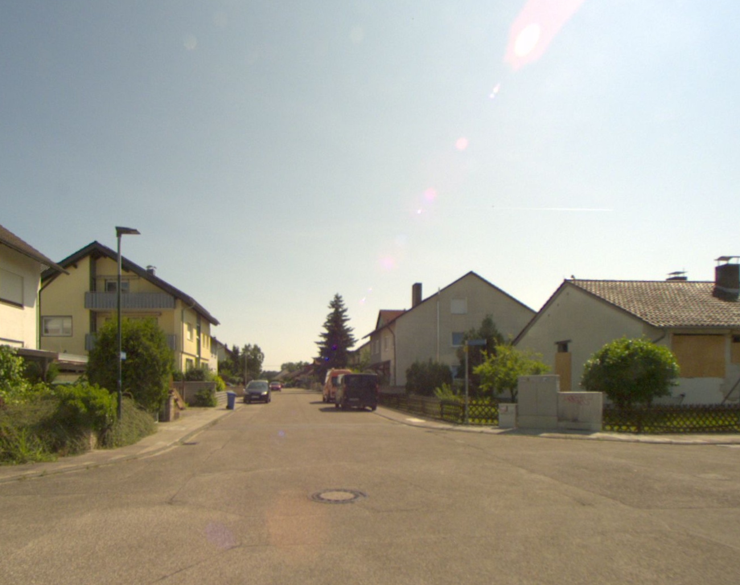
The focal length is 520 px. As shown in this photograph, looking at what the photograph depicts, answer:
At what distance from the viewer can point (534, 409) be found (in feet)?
52.0

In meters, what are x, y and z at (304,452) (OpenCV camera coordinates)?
(-1.54, 3.69, 11.44)

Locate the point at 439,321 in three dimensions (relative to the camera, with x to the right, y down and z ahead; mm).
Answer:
(5307, 2552, 42574)

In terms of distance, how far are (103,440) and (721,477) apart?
11.9 meters

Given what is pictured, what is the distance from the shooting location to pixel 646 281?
26.1 meters

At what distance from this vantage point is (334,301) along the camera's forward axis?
241ft

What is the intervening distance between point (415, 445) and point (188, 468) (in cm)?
567

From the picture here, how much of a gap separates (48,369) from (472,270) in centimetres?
3268

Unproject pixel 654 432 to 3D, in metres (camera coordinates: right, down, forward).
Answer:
(7.63, 3.86, 14.59)

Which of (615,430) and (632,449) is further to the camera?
(615,430)

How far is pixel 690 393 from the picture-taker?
20409mm

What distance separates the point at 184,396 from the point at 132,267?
9.99 m

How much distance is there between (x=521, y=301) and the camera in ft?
143

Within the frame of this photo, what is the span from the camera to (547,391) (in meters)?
15.7

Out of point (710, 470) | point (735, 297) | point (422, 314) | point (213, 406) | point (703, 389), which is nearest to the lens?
point (710, 470)

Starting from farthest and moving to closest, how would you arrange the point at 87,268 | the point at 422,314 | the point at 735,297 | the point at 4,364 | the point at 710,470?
the point at 422,314 > the point at 87,268 > the point at 735,297 > the point at 4,364 > the point at 710,470

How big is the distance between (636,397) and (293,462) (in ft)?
40.7

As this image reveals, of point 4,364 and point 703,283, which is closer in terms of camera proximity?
point 4,364

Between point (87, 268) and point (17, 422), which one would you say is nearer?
point (17, 422)

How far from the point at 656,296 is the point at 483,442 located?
14.4 m

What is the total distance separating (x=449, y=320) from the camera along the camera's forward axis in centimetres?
4272

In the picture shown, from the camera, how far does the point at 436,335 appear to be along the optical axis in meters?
42.3

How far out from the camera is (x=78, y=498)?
668cm
